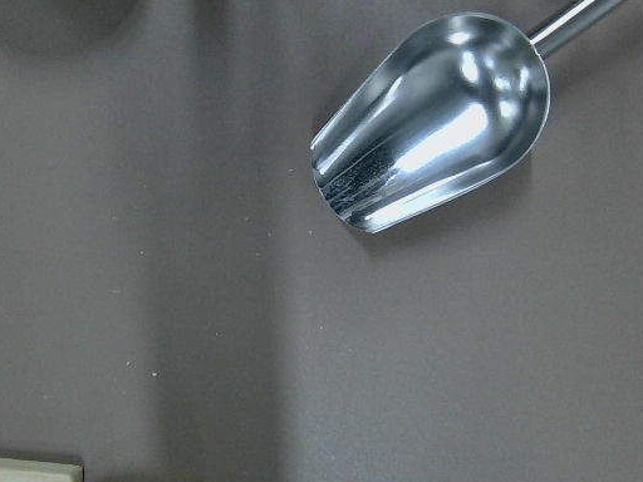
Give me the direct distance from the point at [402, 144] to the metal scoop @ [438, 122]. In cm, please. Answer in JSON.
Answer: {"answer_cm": 2.5}
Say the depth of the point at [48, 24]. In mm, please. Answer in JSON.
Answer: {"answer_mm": 396}
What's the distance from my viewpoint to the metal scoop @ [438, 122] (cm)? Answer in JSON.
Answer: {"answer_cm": 35.1}
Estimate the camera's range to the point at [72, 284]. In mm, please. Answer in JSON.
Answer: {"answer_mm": 394}
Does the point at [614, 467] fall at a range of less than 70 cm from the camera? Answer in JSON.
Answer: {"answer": true}
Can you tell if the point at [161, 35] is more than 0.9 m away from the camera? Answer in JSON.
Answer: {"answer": false}
